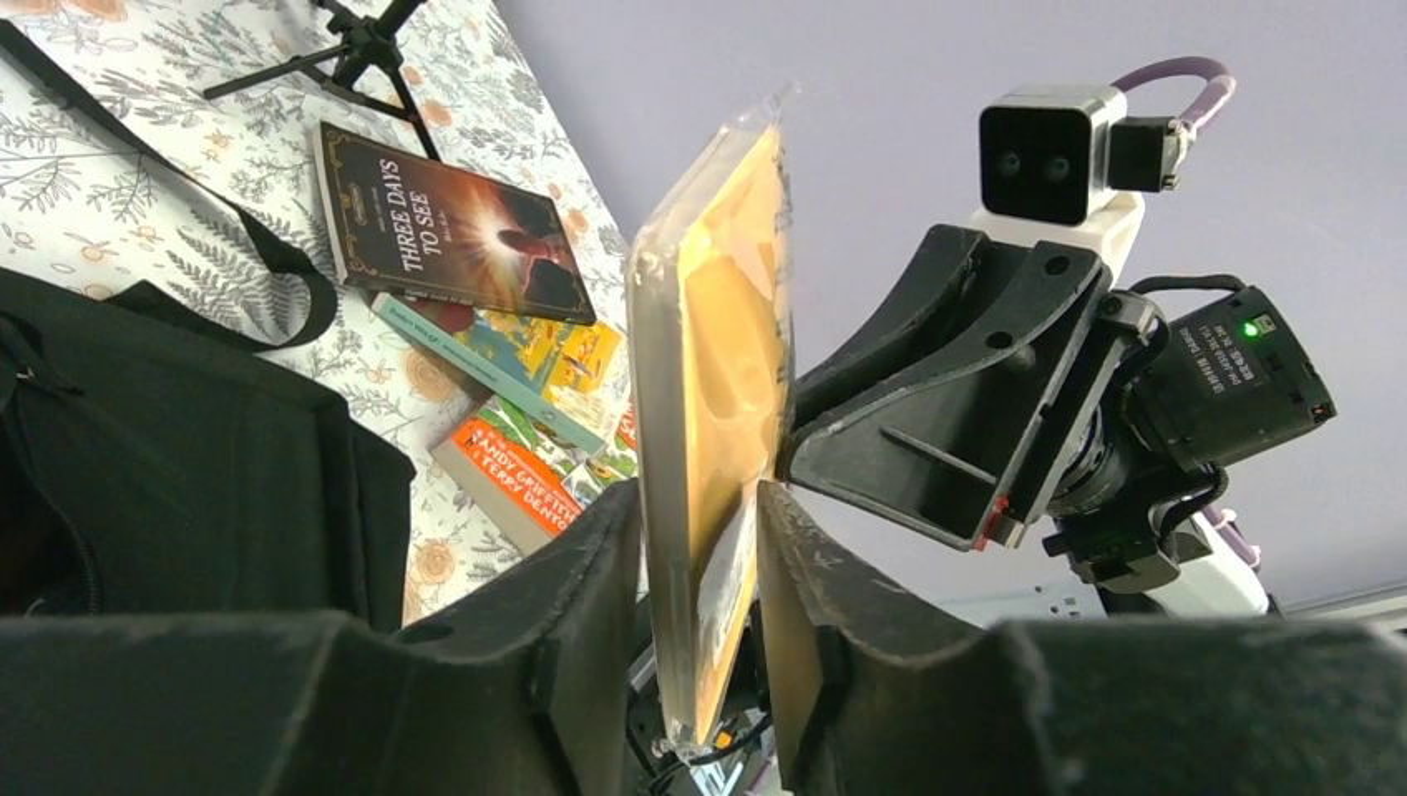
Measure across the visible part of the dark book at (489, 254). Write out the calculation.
Physical size ~ 21.4 cm
Opposite edges: (322, 199), (585, 286)
Apparent size = sqrt((585 - 322)**2 + (286 - 199)**2) = 277 px
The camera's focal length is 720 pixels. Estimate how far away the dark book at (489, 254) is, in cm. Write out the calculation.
Depth = focal length * physical size / apparent size = 720 * 21.4 / 277 = 55.6 cm
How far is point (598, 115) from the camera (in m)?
0.850
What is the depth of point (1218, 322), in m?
0.264
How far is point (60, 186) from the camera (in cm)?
37.3
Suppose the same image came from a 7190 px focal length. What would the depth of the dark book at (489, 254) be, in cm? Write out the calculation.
Depth = focal length * physical size / apparent size = 7190 * 21.4 / 277 = 555.5 cm
